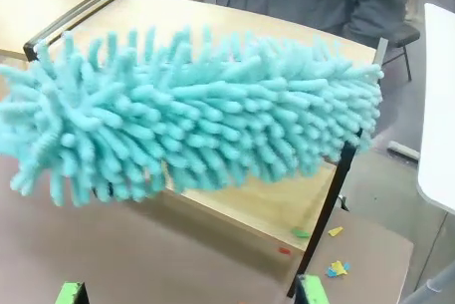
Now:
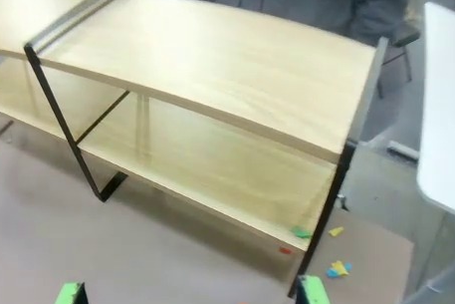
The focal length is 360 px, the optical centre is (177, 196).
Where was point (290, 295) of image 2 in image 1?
[289, 295]
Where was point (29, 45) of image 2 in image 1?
[29, 45]
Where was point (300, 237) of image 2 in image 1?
[299, 237]
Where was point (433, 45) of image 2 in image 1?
[432, 45]
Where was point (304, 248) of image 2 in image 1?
[303, 248]
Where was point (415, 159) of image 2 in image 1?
[416, 160]
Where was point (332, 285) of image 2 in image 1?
[331, 285]
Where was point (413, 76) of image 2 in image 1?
[413, 76]
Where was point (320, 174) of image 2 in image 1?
[320, 175]
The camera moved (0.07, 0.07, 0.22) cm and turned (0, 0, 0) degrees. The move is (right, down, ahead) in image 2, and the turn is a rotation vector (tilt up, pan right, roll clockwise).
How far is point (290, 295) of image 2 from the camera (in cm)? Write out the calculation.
Same point in image 1: (289, 295)
Lens distortion: too large to triangulate
Depth ≈ 55.7 cm
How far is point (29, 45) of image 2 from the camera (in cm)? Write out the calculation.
Same point in image 1: (29, 45)
Lens distortion: too large to triangulate
Depth ≈ 41.9 cm
